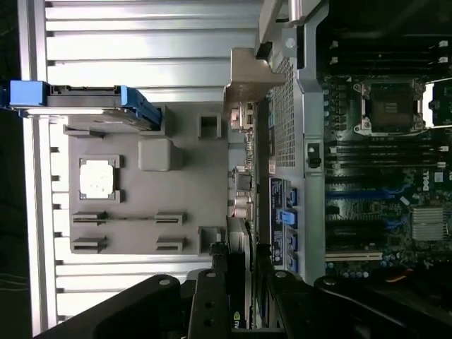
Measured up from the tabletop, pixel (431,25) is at 4.3 centimeters.
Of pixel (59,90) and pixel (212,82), pixel (59,90) is higher.
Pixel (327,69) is 1.6 centimeters above the tabletop.
